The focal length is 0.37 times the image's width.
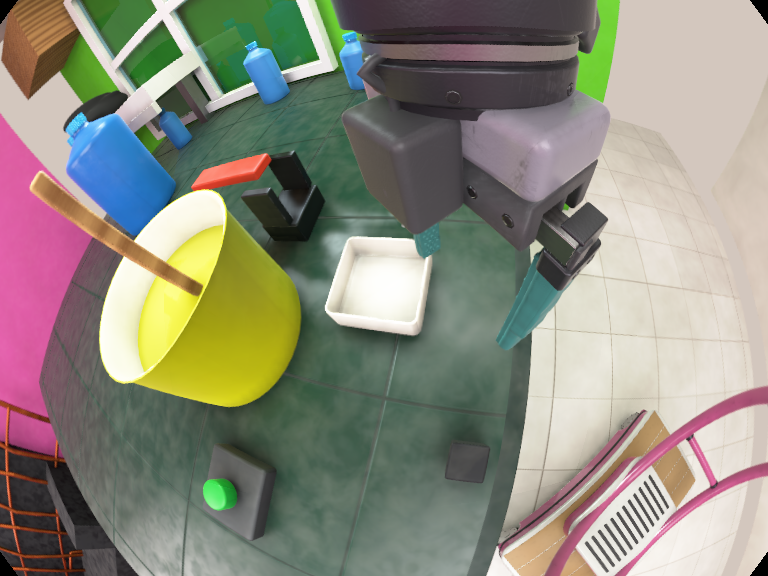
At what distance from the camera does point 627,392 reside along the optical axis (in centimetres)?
84.1

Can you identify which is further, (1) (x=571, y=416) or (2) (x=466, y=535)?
(1) (x=571, y=416)

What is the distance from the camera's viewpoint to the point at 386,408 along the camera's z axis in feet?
1.051

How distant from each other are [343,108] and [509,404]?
0.836 metres

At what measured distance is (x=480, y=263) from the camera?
1.257 ft

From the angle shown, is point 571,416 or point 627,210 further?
point 627,210

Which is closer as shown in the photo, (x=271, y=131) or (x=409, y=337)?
(x=409, y=337)

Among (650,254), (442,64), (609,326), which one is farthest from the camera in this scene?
(650,254)

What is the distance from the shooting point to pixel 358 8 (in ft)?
0.120

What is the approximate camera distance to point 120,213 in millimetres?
605

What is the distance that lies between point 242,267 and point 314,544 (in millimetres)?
360

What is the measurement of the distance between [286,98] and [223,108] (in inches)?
22.96

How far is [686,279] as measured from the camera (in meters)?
0.939

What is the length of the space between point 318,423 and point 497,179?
0.351 m

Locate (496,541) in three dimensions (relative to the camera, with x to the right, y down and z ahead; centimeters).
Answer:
(13.0, 29.3, 21.1)

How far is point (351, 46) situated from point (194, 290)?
0.822 m

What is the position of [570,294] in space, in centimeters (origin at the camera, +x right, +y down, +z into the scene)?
(87.4, 3.0, 111.5)

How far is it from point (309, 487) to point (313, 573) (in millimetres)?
136

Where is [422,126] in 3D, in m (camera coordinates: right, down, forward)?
(0.009, -0.038, 0.059)

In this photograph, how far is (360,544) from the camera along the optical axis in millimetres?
240

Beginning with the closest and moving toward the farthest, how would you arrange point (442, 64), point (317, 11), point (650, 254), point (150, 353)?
point (442, 64)
point (150, 353)
point (317, 11)
point (650, 254)

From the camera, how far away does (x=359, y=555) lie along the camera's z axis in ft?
0.763

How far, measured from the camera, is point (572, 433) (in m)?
0.848
